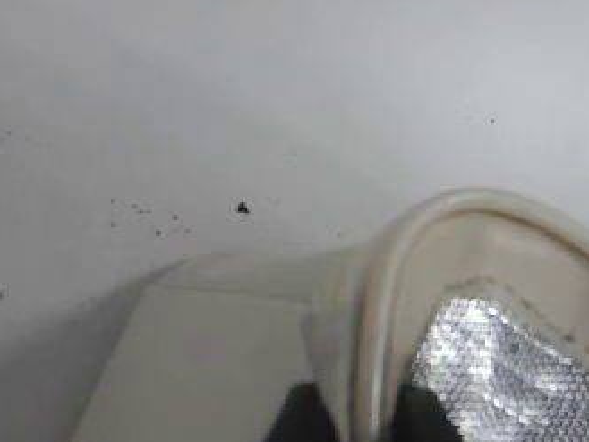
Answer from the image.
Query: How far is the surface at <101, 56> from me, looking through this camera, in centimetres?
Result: Roughly 24.4 cm.
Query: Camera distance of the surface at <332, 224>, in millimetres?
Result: Roughly 264 mm.
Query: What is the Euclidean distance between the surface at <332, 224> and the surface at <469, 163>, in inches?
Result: Roughly 2.1 in.
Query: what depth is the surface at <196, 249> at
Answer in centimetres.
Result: Roughly 25.0 cm.
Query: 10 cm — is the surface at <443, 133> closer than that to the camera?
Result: No.
